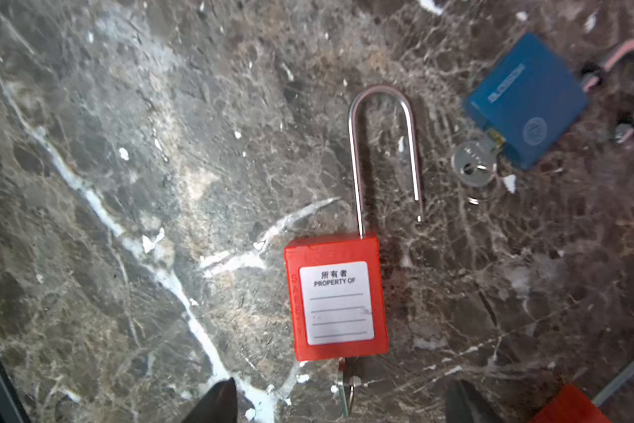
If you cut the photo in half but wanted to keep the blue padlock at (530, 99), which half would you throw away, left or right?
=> left
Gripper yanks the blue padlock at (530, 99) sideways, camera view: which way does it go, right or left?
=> left
